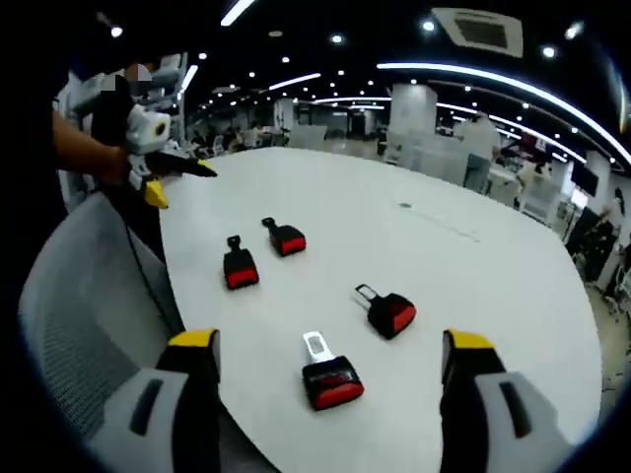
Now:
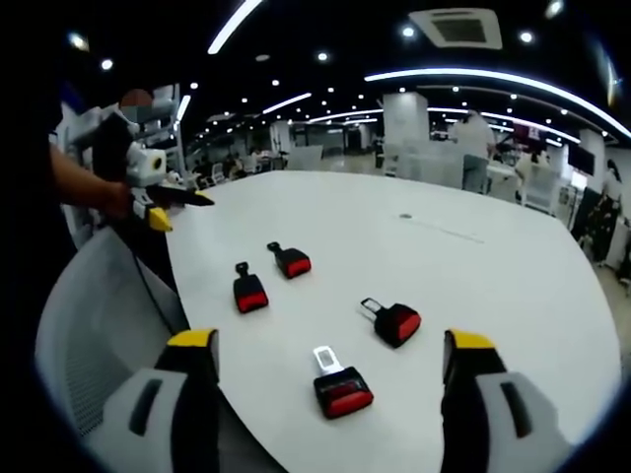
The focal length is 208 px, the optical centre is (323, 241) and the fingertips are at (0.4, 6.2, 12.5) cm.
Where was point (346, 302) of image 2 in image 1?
[340, 286]
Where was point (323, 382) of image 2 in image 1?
[313, 371]
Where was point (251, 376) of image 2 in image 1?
[238, 360]
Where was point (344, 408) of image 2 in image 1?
[333, 399]
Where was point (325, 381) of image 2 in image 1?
[315, 370]
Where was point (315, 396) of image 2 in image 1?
[302, 385]
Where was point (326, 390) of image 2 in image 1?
[316, 380]
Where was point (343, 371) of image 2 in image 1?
[334, 361]
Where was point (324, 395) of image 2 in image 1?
[313, 385]
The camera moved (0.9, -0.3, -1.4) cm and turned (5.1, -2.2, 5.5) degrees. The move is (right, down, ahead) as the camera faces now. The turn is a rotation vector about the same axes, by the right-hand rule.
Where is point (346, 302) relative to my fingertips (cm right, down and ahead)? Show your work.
Match in image 1: (340, 286)
Lens distortion: small
Corrected for the turn = (340, 286) rotated by (-5.1, 2.2, -5.5) degrees = (354, 304)
Disparity in x = 354 - 346 = 8 px, too small to triangulate
Depth ≈ 31.0 cm
Right of the camera ≈ 3.5 cm
Down from the camera ≈ 9.4 cm
From the fingertips = (right, down, depth) - fingertips = (3.5, 9.4, 31.0) - (0.4, 6.2, 12.5) = (3.1, 3.2, 18.5) cm
If I closed now, would that point be between the fingertips? no
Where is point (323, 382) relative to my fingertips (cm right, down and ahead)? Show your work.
Match in image 1: (313, 371)
Lens distortion: too large to triangulate
Depth ≈ 16.9 cm
Right of the camera ≈ 0.0 cm
Down from the camera ≈ 13.8 cm
From the fingertips = (right, down, depth) - fingertips = (0.0, 13.8, 16.9) - (0.4, 6.2, 12.5) = (-0.4, 7.6, 4.4) cm
If I closed now, would that point be between the fingertips? no
